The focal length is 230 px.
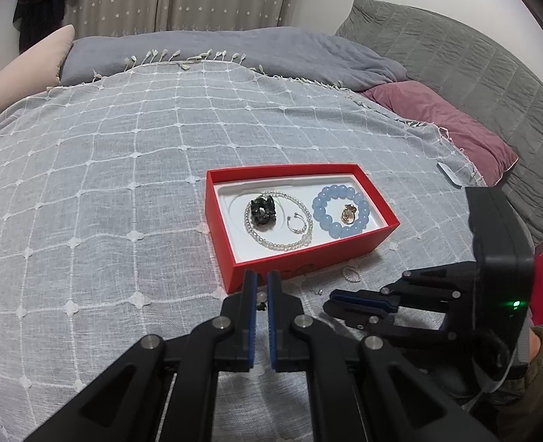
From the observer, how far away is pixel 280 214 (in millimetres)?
208

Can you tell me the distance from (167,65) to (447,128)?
3.070ft

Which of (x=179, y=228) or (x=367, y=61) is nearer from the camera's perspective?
(x=179, y=228)

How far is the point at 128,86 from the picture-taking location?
416mm

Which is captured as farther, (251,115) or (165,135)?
(251,115)

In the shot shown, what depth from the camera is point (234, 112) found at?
1.294 ft

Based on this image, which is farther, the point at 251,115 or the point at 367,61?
the point at 367,61

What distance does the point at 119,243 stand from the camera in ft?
0.59

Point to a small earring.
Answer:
(260,301)

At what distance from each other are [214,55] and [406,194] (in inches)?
25.11

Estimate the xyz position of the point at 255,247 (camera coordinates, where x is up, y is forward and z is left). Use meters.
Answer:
(-0.021, 0.180, 0.012)

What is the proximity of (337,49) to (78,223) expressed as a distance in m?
1.33

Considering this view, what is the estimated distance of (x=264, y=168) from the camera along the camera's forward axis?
0.21 m

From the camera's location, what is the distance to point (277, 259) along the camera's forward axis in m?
0.16

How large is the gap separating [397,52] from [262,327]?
56.94 inches

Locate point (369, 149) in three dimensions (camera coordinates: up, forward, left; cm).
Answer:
(14.7, 43.1, -20.5)

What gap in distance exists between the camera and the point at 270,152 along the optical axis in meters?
0.33

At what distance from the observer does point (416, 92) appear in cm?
71.4
